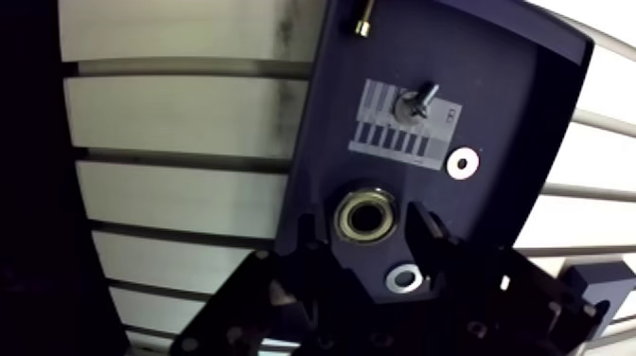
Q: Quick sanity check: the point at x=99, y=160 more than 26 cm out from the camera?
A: no
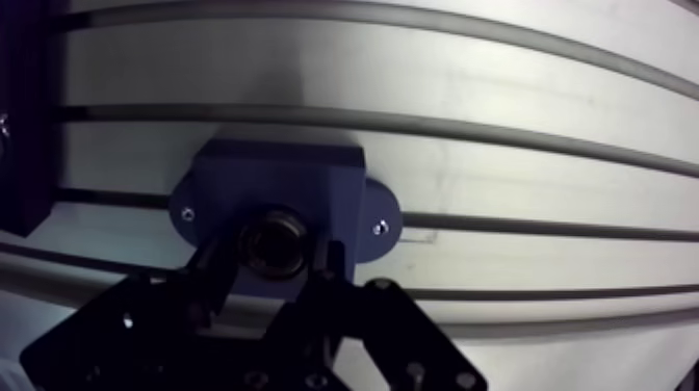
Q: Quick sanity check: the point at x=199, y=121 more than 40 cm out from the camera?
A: no
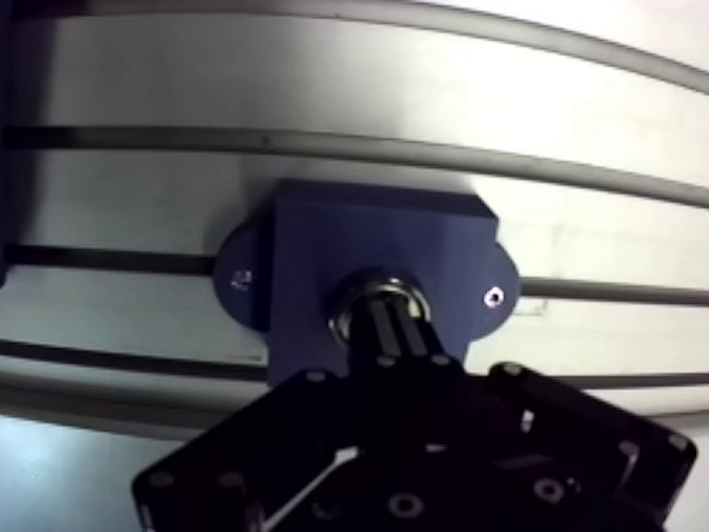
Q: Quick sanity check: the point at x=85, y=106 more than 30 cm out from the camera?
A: no
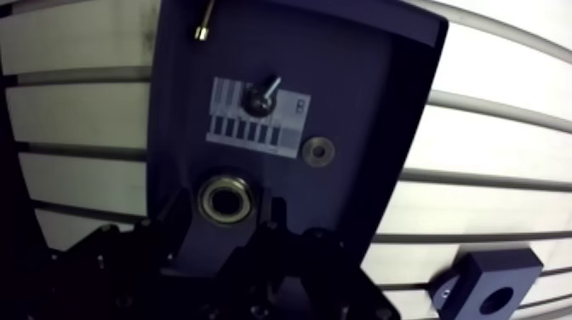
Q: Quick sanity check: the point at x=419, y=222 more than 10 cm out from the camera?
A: yes
